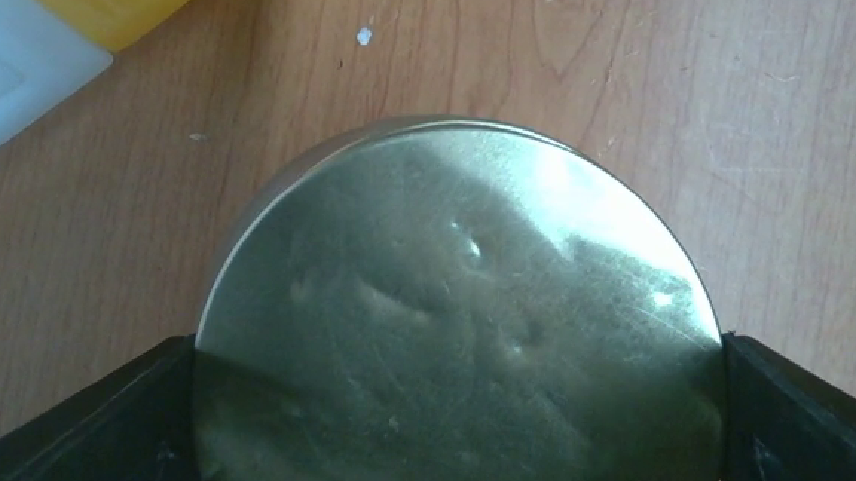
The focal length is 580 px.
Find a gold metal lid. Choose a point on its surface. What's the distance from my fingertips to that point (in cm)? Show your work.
Where the fingertips would meet: pixel (460, 374), depth ≈ 9.5 cm
Gold metal lid: pixel (454, 324), depth ≈ 8.6 cm
Ahead = object depth − fingertip depth = 8.6 − 9.5 = -0.9 cm
Right of the fingertips ≈ -0.1 cm
Down from the fingertips ≈ -1.1 cm
Total distance = √(ahead² + right² + down²) = √((-0.9)² + (-0.1)² + (-1.1)²) = 1.4 cm
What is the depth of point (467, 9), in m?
0.17
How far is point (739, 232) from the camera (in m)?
0.16
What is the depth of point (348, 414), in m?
0.09
